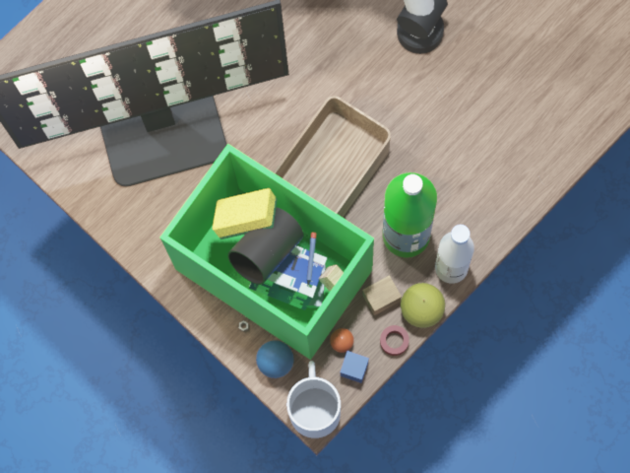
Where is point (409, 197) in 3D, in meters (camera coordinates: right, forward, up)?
(0.154, 2.412, 0.064)

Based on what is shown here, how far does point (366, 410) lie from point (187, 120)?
0.832 meters

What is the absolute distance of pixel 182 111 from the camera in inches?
108.43

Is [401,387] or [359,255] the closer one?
[359,255]

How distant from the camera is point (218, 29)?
2.371 metres

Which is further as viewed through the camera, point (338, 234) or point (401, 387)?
point (401, 387)

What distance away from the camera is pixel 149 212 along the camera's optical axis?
8.905 ft

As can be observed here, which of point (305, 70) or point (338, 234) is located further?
point (305, 70)

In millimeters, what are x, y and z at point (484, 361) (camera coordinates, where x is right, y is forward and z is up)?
(374, 3233, -274)

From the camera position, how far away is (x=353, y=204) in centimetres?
270.8

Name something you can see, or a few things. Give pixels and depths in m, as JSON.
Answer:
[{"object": "block", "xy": [381, 295], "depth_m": 2.622}, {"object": "mug", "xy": [266, 248], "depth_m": 2.472}]

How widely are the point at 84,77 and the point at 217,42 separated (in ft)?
0.738

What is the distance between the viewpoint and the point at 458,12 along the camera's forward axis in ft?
9.198

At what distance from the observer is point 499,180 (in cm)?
271.3

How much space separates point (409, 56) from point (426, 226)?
420mm

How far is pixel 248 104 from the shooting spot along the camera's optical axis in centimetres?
276.5

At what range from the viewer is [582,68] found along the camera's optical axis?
9.078 feet

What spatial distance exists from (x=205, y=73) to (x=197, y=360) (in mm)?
912
